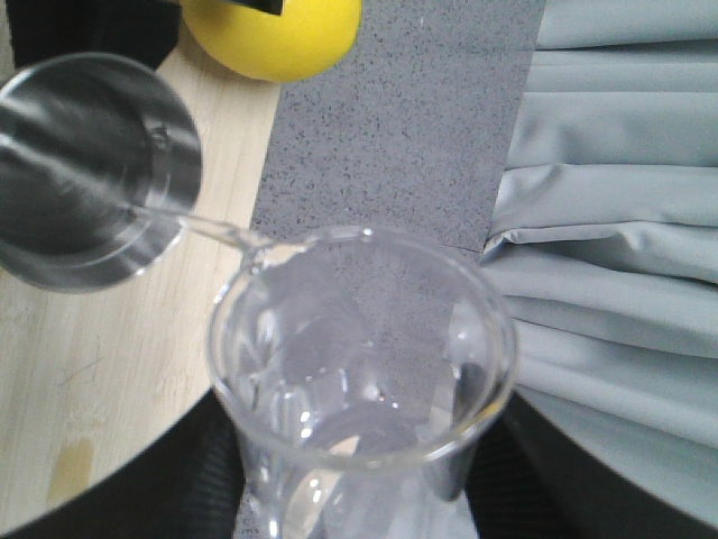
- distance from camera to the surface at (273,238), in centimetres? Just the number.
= 32.6
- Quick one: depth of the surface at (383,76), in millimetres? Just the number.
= 377
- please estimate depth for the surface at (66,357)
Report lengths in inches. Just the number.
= 9.1
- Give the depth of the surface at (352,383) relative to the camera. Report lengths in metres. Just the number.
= 0.120
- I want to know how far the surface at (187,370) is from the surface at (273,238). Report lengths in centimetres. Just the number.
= 9.0
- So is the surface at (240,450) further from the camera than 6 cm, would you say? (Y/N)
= Y
